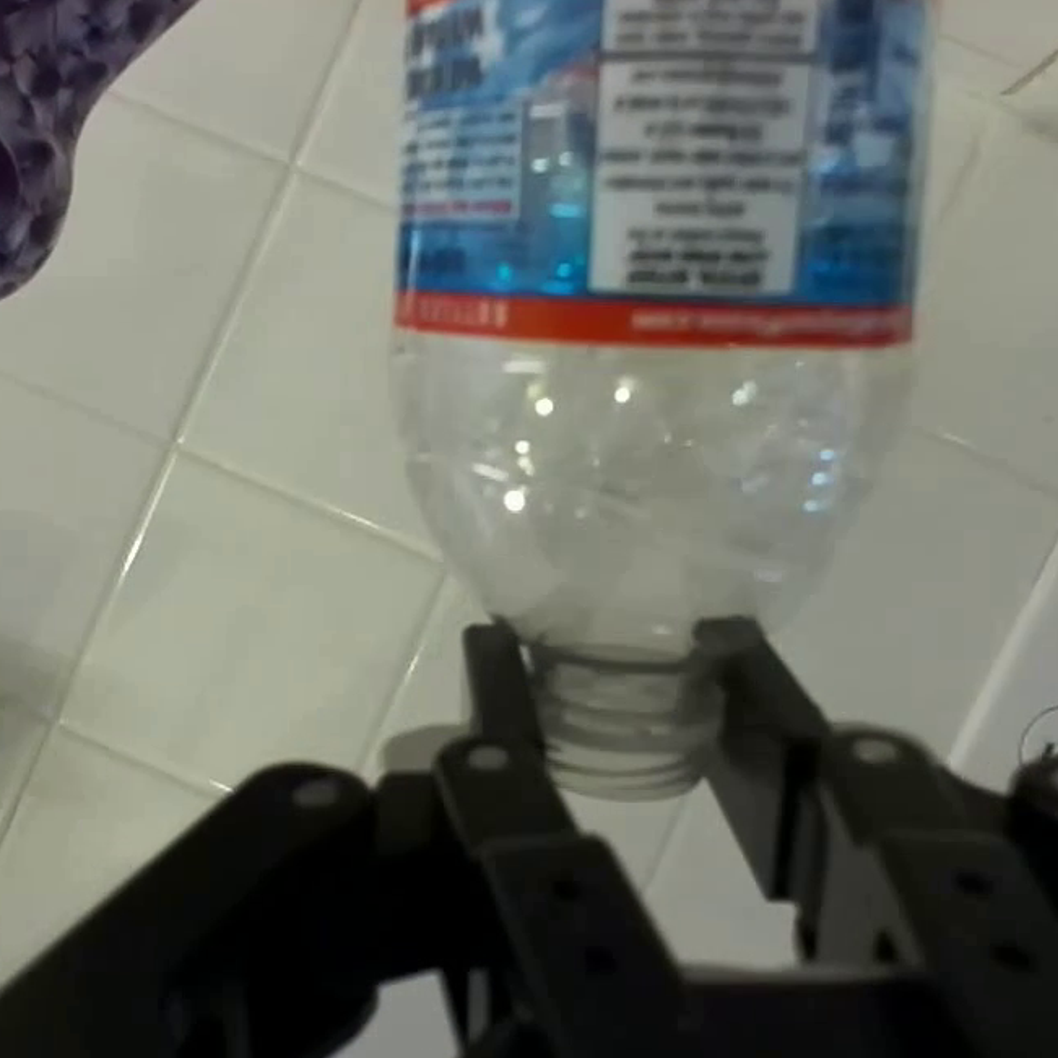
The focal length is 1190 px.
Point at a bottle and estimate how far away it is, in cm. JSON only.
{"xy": [662, 171], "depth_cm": 12.8}
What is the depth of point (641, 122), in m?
0.13
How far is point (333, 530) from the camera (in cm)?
42.7
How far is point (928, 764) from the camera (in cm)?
12.6
